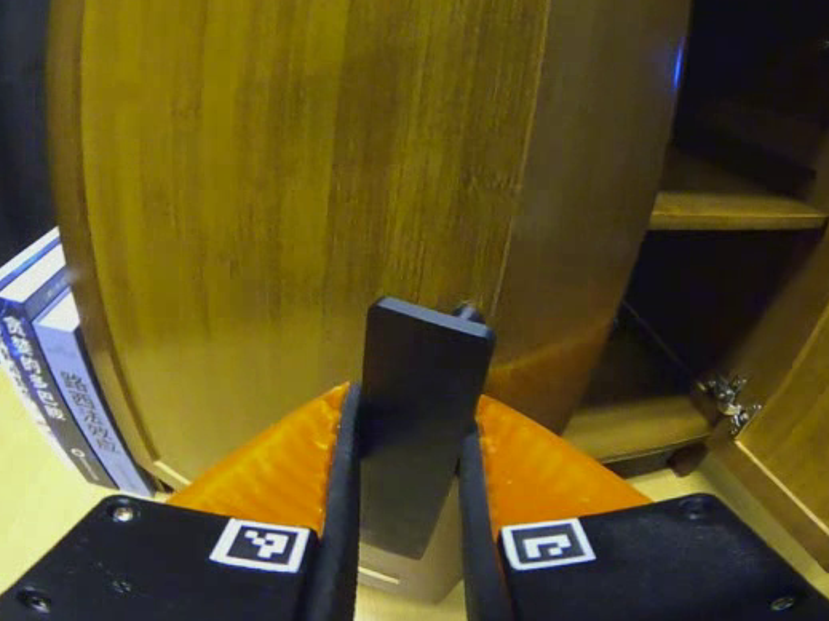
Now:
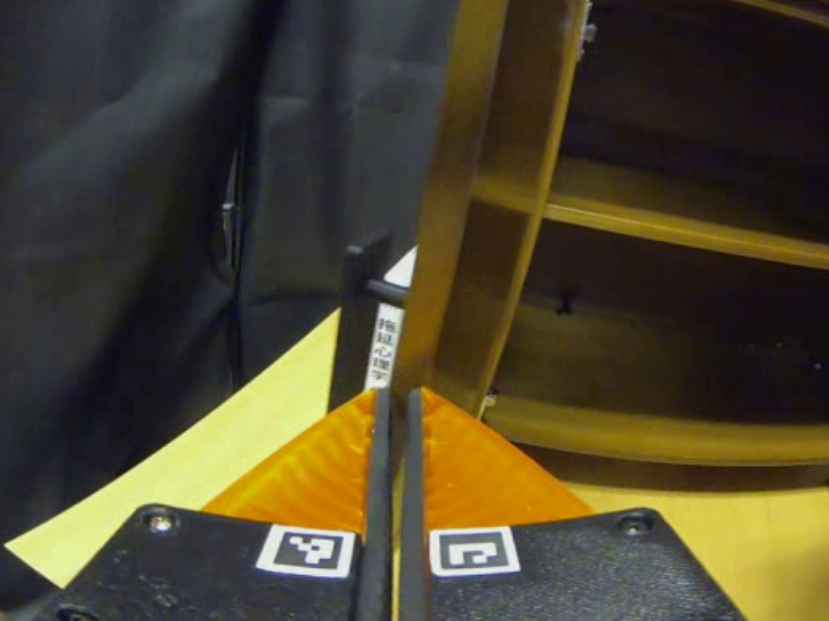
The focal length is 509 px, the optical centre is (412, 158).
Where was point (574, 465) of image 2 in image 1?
hidden
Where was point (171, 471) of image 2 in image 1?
out of view
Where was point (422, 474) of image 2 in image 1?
on the gripper
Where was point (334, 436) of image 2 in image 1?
on the gripper
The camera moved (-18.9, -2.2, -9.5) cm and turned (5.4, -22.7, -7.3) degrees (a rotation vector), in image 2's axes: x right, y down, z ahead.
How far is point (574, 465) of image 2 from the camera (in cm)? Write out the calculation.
Match in image 1: hidden, so can't triangulate
Depth by eye ≈ 52.0 cm
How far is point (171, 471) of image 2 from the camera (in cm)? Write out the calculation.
Match in image 1: out of view, so can't triangulate
Depth by eye ≈ 38.7 cm
